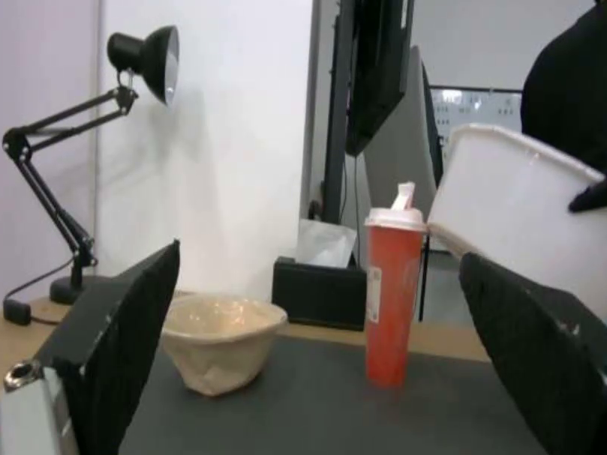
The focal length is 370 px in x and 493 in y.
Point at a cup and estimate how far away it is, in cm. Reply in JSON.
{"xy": [397, 228], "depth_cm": 48.2}
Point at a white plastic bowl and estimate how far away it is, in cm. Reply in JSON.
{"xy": [582, 264], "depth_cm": 35.1}
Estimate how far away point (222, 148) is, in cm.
92.0
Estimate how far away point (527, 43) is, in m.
2.630
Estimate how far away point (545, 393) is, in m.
0.093
